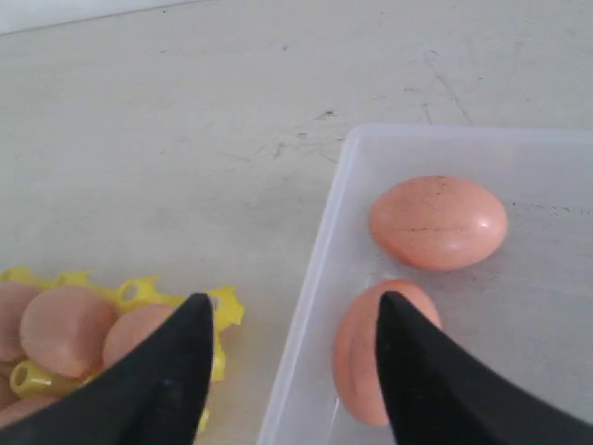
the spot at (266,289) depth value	25.7 cm
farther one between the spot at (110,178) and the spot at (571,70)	The spot at (110,178)
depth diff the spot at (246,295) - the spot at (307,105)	-4.4 cm
